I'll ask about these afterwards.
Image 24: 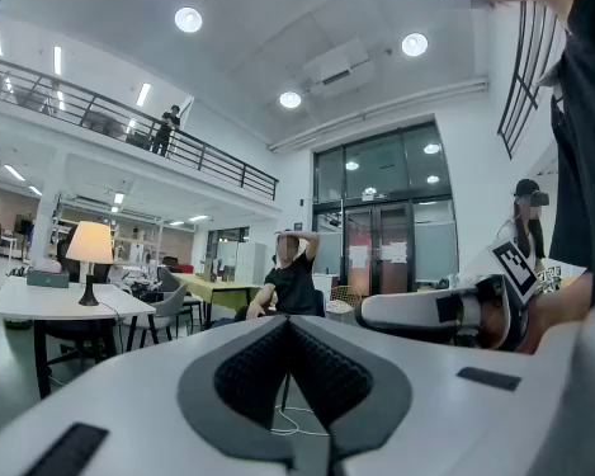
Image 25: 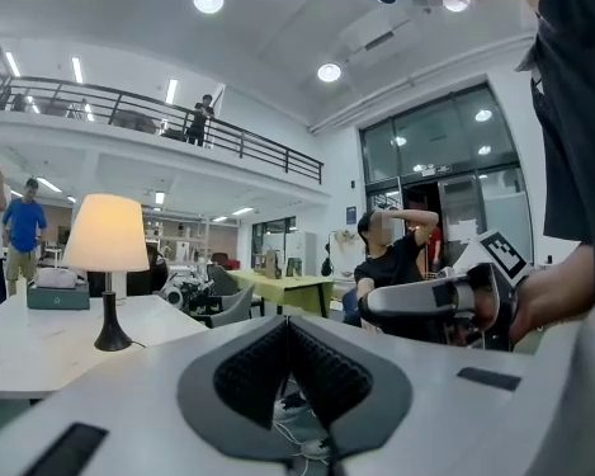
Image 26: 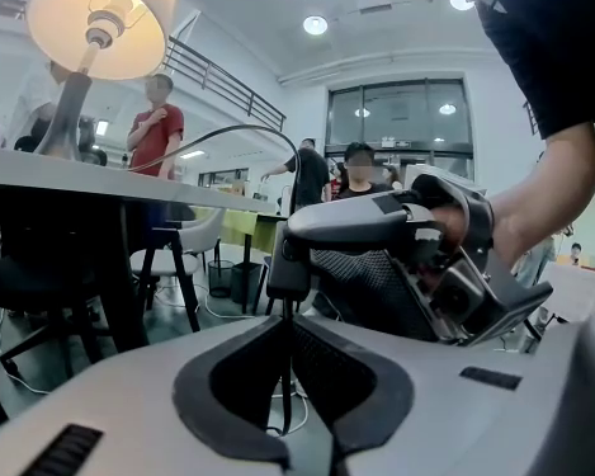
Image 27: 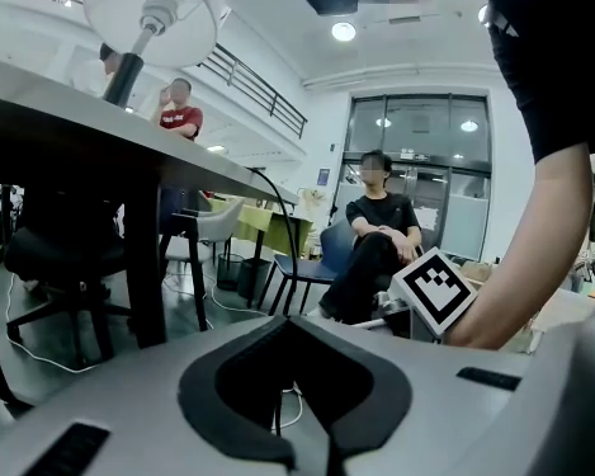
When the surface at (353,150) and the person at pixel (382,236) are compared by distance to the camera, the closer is the person at pixel (382,236).
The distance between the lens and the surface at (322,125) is 4.62 metres.
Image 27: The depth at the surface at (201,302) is 0.86 metres.
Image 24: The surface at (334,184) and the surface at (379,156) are 1.40 metres apart.
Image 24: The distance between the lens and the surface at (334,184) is 5.07 metres.
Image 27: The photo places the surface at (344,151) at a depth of 4.57 metres.
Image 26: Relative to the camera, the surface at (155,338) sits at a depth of 0.83 metres.
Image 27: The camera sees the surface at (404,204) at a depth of 1.13 metres.
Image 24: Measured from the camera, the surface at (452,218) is 3.42 metres away.
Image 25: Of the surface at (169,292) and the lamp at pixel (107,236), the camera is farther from the surface at (169,292).
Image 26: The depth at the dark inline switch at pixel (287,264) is 0.11 metres.
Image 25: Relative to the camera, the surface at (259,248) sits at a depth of 6.73 metres.
